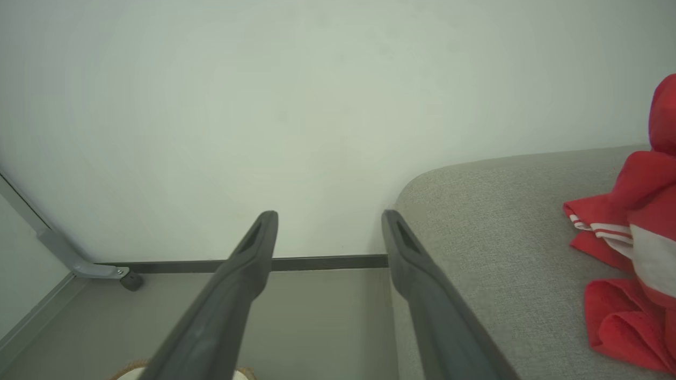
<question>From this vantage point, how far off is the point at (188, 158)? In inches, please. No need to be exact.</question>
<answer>23 inches</answer>
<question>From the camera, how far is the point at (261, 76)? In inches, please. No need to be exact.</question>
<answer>18 inches</answer>
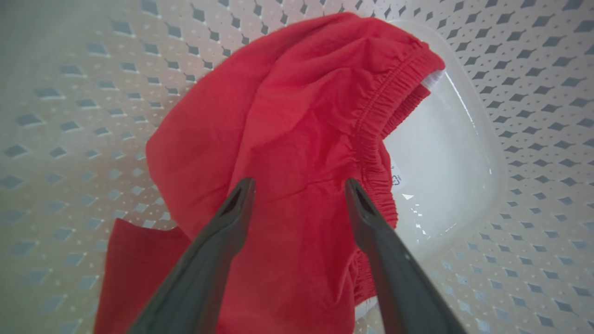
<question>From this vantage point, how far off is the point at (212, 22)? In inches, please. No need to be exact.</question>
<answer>5 inches</answer>
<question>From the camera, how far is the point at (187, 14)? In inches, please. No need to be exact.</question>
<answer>4 inches</answer>
